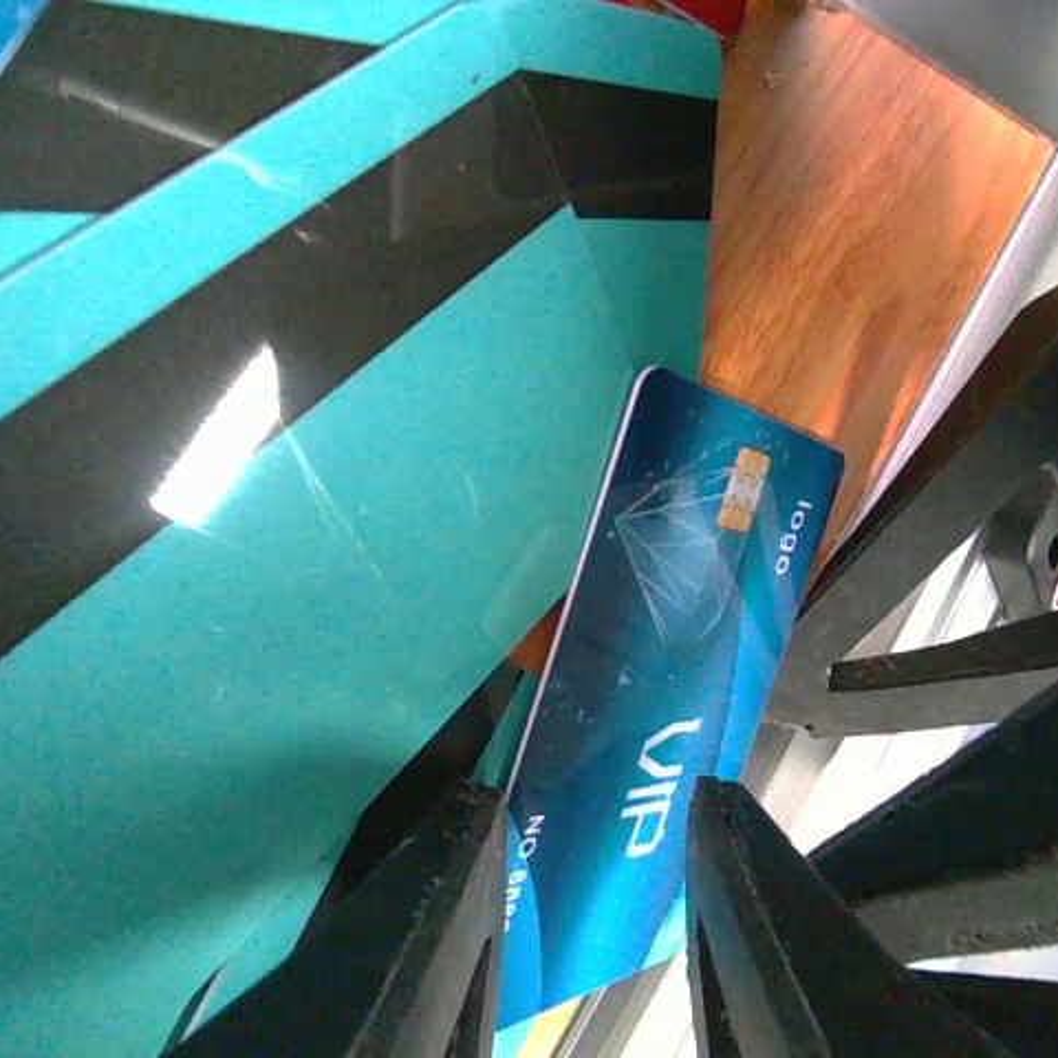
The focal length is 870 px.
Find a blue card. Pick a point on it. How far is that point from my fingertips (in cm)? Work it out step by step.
Where the fingertips would meet: at (596, 828), depth ≈ 9.5 cm
Blue card: at (717, 494), depth ≈ 11.3 cm
Ahead = object depth - fingertip depth = 11.3 - 9.5 = 1.8 cm
Right of the fingertips ≈ 1.6 cm
Down from the fingertips ≈ -3.7 cm
Distance = sqrt(ahead^2 + right^2 + down^2) = sqrt(1.8^2 + 1.6^2 + (-3.7)^2) = 4.4 cm
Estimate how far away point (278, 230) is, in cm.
6.4
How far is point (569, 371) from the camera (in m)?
0.089
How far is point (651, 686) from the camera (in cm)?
11.5
